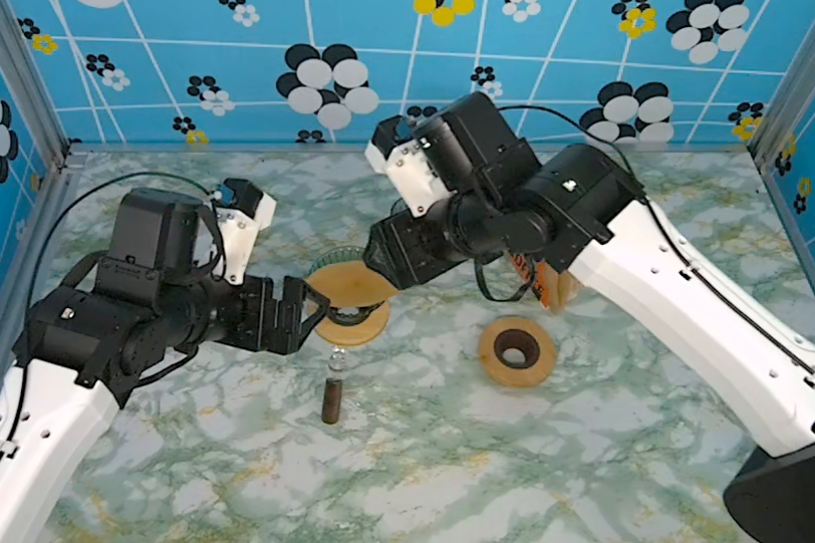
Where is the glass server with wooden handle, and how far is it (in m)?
(332, 387), 0.876 m
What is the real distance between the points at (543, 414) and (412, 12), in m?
0.59
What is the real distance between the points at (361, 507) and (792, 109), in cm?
89.6
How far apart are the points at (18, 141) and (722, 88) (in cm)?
111.8
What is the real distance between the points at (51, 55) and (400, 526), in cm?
84.2
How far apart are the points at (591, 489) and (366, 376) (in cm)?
30.4
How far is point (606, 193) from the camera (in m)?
0.52
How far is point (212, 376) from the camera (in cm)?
97.3
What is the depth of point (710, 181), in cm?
118.2
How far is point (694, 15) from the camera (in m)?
1.07
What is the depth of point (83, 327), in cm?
49.5
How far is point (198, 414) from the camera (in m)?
0.94
